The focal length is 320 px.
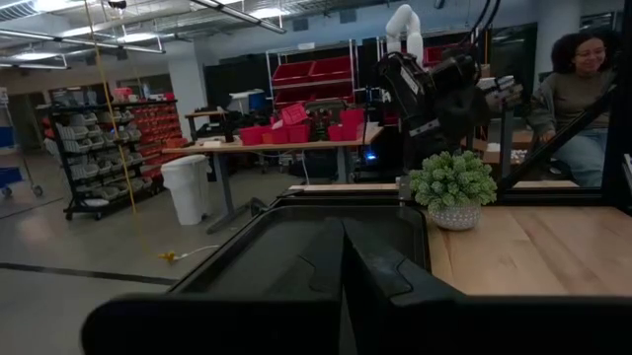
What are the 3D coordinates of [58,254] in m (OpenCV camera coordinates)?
(-2.103, 0.600, 2.557)

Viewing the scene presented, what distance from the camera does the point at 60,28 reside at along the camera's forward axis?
13.920 ft

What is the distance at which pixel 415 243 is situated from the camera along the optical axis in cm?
59.7

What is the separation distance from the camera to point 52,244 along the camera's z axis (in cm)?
279.5

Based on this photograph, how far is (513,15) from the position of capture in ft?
13.507

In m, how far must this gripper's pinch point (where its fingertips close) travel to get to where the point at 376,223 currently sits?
0.613

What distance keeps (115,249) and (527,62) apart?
201.83 inches

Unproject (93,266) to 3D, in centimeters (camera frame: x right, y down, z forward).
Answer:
(-164.6, 62.8, 231.0)

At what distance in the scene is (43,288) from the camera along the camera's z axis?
2.111 m

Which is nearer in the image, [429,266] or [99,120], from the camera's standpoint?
[429,266]

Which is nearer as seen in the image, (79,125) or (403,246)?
(403,246)

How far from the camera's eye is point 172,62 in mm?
4934

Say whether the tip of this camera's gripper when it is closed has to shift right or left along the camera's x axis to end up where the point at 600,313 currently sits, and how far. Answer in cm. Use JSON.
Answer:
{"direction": "right", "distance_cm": 2.2}

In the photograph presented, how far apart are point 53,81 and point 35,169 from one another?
1.339 meters

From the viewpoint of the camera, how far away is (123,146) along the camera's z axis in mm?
3595

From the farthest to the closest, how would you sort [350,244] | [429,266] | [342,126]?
1. [342,126]
2. [429,266]
3. [350,244]

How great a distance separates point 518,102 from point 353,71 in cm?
284.8

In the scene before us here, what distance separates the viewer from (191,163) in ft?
9.216

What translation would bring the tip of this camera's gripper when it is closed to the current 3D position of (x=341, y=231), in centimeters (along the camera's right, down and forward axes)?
(-0.4, -0.4, -1.7)

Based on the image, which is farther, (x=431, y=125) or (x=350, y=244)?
(x=431, y=125)

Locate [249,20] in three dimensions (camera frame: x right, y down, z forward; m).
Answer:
(-1.026, -2.379, 4.701)

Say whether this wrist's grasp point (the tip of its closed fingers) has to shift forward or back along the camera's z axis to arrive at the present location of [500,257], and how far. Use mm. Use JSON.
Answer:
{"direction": "forward", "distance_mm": 417}

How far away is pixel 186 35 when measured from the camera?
15.993ft

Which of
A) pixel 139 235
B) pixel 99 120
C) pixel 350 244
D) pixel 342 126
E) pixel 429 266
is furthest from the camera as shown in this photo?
pixel 99 120

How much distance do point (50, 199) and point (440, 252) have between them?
510.8cm

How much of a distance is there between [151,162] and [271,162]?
56.51 inches

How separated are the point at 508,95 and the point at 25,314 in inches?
101.57
